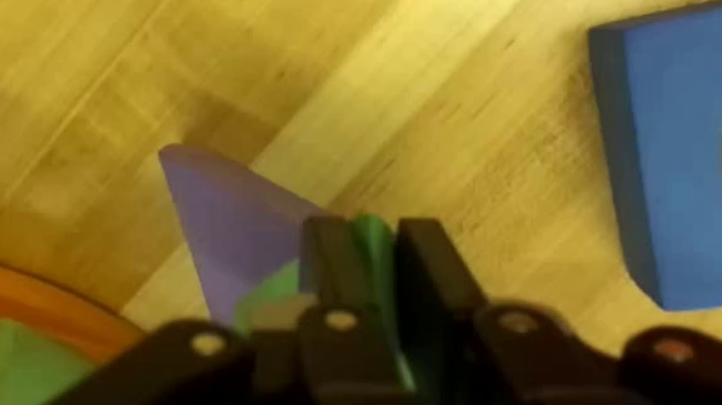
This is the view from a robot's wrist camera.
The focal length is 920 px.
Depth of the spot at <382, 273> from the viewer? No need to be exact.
It's roughly 17 cm from the lens.

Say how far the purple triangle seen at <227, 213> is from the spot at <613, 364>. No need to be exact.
It comes to 14 cm.

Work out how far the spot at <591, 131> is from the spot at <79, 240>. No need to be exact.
I get 16 cm.

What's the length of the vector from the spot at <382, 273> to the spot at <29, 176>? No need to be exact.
It comes to 17 cm.

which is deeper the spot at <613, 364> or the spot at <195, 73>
The spot at <195, 73> sits farther back.

